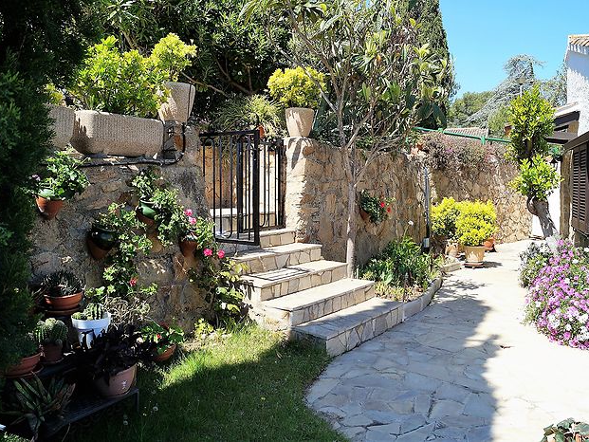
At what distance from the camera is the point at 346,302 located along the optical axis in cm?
566

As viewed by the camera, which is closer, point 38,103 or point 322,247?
point 38,103

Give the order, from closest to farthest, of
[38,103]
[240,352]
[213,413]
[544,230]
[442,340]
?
[38,103] → [213,413] → [240,352] → [442,340] → [544,230]

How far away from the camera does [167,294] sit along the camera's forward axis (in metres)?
4.46

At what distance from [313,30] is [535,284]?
14.3ft

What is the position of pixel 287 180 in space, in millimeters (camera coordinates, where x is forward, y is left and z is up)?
(6639, 90, 556)

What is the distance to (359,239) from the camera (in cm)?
767

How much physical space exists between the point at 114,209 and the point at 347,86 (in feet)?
12.2

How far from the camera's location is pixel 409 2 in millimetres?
5926

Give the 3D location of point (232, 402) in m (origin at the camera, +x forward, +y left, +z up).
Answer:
(3.46, 0.44, -1.30)

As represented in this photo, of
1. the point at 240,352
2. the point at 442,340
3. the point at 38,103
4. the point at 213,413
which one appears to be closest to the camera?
the point at 38,103

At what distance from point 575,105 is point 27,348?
1441cm

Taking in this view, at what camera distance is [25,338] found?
2254mm

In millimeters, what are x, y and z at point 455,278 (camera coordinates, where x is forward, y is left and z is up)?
(8997, -3034, -1079)

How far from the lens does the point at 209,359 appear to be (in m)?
4.09

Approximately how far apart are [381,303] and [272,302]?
1.60 meters

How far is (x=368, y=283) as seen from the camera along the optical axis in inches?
243

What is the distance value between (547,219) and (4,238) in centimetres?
804

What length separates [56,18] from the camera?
90.7 inches

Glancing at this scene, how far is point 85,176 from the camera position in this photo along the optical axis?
353 cm

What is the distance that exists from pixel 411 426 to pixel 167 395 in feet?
5.68

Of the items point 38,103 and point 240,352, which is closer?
point 38,103

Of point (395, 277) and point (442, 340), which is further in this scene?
point (395, 277)
